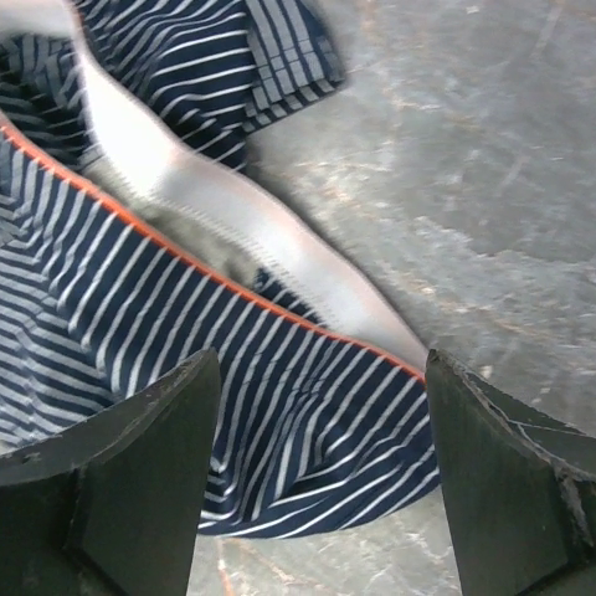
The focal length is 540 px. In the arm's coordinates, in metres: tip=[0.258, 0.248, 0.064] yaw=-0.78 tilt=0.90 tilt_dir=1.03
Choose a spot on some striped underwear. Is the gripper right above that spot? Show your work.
Striped underwear: at (57, 241)
Going straight down, the gripper lands at: (360, 342)
Gap right in the image: about -0.114 m
Gap up in the image: about 0.037 m
Image right, in the arm's axes = (cos(yaw), sin(yaw)) = (cos(-0.78), sin(-0.78)) = (0.711, -0.703)
Image up, in the arm's axes = (-sin(yaw), cos(yaw)) = (0.703, 0.711)
Move = gap right * image right + gap up * image up = -0.114 * (0.711, -0.703) + 0.037 * (0.703, 0.711) = (-0.055, 0.106) m
Target = tip + move = (0.258, 0.248) + (-0.055, 0.106) = (0.203, 0.354) m
Length of the move = sqrt((-0.055)^2 + 0.106^2) = 0.119 m
Lined up (within 0.02 m)? 0.119 >= 0.02, so no
